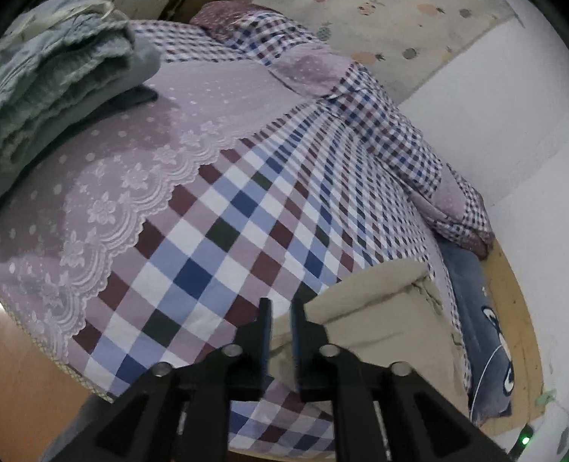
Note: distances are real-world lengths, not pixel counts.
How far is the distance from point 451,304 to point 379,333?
0.790 metres

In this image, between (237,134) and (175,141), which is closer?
(175,141)

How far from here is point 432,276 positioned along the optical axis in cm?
67.5

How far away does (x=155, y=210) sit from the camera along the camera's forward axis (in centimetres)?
17.5

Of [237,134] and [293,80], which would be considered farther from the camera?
[293,80]

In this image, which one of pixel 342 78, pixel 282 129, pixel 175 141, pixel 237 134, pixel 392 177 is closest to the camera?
pixel 175 141

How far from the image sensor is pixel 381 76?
1041mm

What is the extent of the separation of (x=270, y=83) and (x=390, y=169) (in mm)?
605

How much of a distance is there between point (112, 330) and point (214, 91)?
421 mm

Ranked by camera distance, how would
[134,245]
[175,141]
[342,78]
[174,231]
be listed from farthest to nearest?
[342,78] → [175,141] → [174,231] → [134,245]

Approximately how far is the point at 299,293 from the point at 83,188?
228 mm

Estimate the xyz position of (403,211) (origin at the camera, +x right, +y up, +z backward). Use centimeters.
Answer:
(43.7, 7.8, -77.4)

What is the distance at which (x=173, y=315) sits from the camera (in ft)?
0.505

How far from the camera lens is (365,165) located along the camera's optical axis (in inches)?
27.86

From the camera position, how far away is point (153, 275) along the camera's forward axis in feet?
0.513

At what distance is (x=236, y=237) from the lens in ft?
0.705

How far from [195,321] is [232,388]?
0.120 meters

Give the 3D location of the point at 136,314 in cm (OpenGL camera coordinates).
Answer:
(-10.8, -6.0, -13.7)

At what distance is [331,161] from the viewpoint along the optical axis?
0.538 m

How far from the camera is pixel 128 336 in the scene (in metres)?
0.126

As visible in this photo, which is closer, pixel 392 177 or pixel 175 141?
pixel 175 141

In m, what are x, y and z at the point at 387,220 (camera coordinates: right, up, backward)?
(0.274, 0.030, -0.575)

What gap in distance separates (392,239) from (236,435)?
0.518 metres
